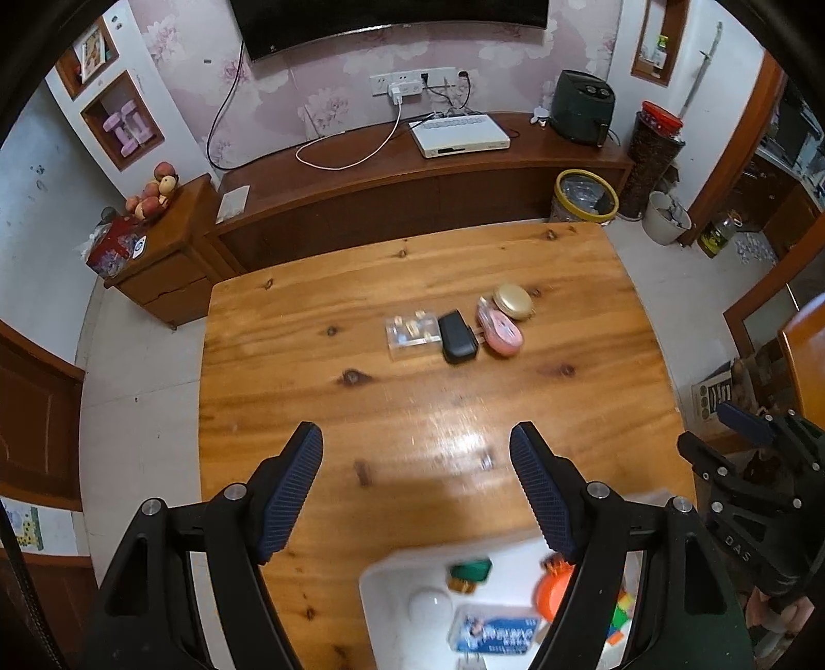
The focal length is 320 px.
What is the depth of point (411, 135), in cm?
101.4
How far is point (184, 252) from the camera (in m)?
0.83
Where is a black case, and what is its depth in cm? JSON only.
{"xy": [459, 342], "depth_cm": 34.6}
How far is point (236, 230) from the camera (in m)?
0.97
